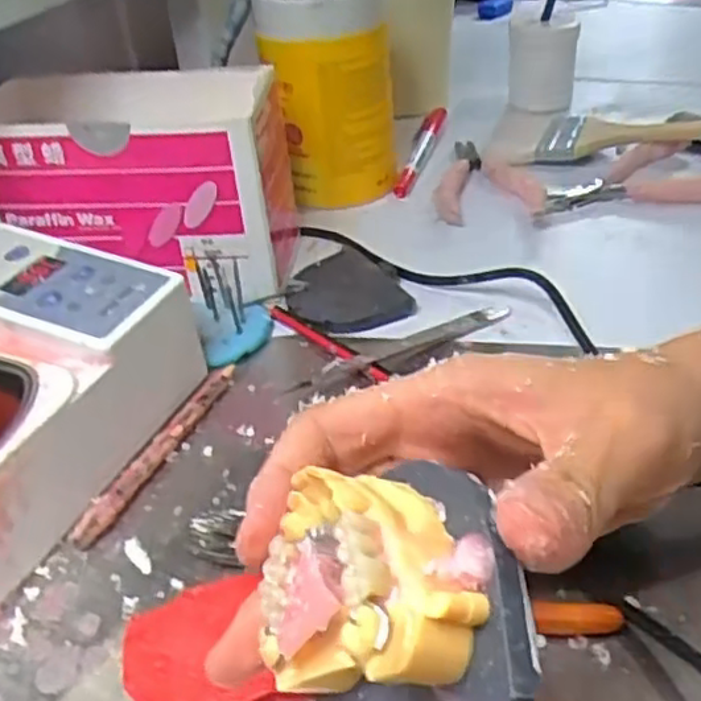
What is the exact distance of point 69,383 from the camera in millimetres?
323

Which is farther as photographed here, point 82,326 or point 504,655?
point 82,326

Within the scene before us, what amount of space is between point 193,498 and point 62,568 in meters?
0.06

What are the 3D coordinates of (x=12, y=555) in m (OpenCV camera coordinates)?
(-0.124, 0.075, 0.303)

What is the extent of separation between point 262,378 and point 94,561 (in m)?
0.12

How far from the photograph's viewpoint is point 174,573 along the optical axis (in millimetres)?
306

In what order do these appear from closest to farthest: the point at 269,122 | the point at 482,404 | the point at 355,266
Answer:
the point at 482,404
the point at 269,122
the point at 355,266

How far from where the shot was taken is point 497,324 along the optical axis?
41.6 centimetres

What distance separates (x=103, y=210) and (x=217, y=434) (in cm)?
14.4

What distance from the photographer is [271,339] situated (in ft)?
1.40

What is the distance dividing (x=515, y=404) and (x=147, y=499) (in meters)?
0.19

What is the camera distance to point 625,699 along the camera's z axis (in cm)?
25.0

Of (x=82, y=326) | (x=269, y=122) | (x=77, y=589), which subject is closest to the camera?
(x=77, y=589)

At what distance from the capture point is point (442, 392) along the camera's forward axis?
219 millimetres

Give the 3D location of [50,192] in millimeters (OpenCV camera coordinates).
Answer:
(-154, -82, 424)

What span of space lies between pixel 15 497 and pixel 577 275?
0.34 metres

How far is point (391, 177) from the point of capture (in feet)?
1.79

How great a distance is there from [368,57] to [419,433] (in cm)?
33.4

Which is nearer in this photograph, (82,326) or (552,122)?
(82,326)

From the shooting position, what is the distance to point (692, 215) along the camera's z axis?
49.1 centimetres

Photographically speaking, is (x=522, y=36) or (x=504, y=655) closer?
(x=504, y=655)

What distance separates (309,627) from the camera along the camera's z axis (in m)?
0.18

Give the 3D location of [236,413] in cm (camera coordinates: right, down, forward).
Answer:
(-5.2, 2.9, 37.7)
